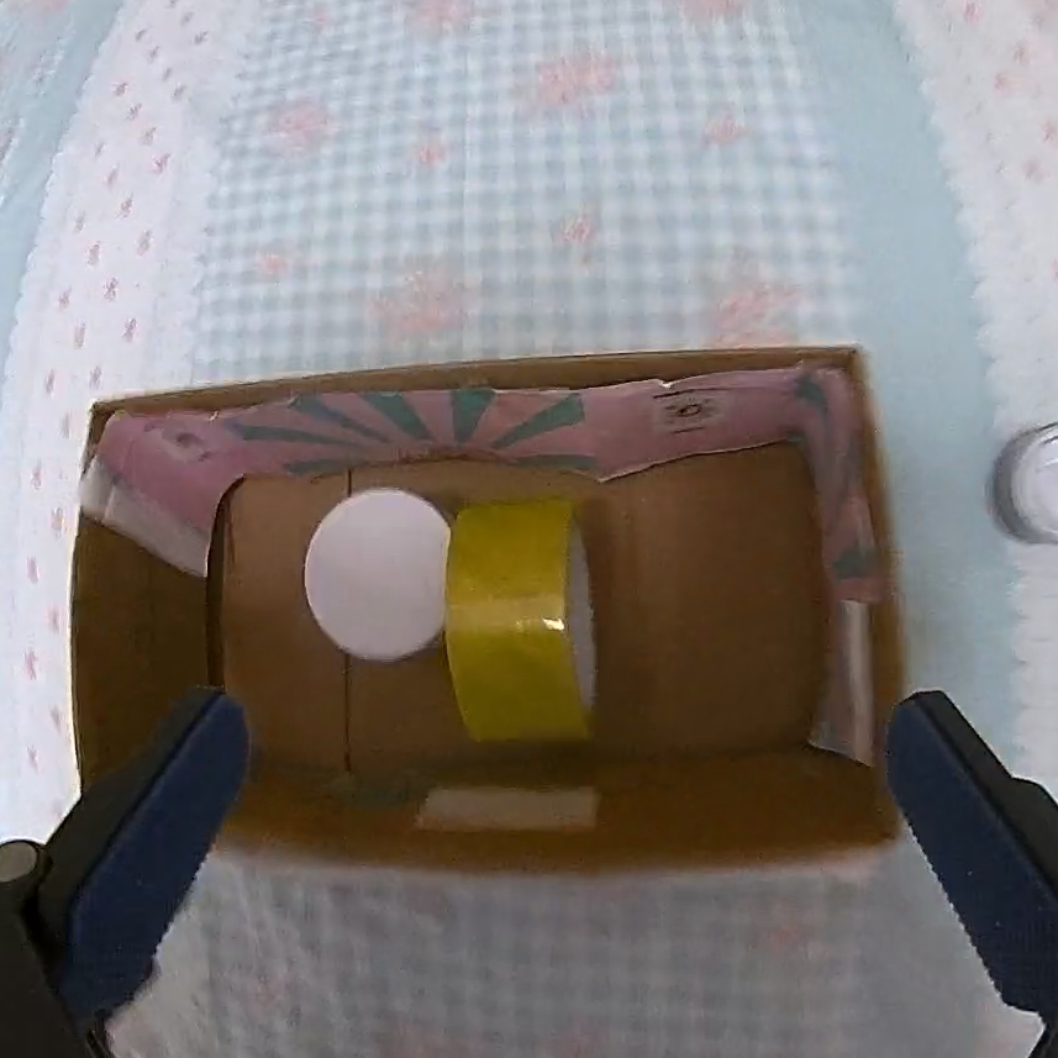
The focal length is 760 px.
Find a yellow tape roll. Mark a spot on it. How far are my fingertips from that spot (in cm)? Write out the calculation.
Where the fingertips would meet: at (570, 681), depth ≈ 12.9 cm
Yellow tape roll: at (521, 616), depth ≈ 24.5 cm
Ahead = object depth − fingertip depth = 24.5 − 12.9 = 11.6 cm
Right of the fingertips ≈ -1.5 cm
Down from the fingertips ≈ 1.0 cm
Total distance = √(ahead² + right² + down²) = √(11.6² + (-1.5)² + 1.0²) = 11.7 cm
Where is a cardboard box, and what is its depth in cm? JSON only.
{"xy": [727, 632], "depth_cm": 30.8}
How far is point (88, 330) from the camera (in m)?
0.404
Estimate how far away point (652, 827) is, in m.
0.237
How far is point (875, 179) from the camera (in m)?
0.335
